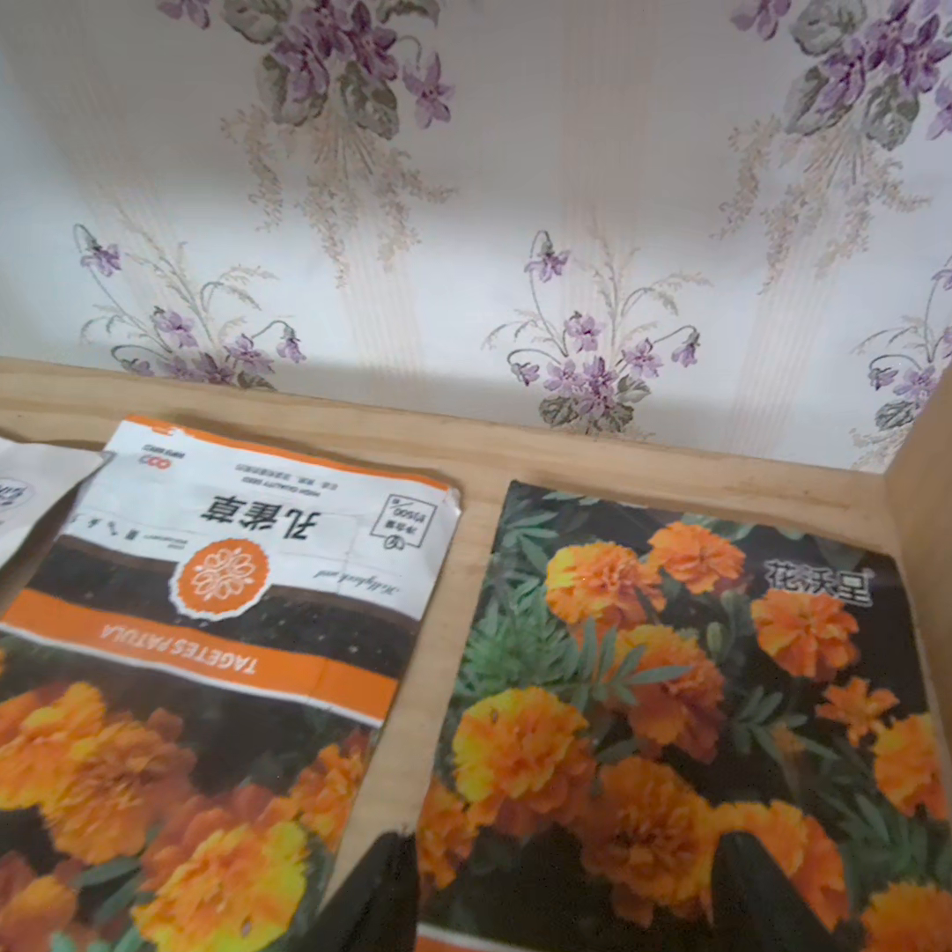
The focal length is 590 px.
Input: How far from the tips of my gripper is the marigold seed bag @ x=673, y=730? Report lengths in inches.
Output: 2
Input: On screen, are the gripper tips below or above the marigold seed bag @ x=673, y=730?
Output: below
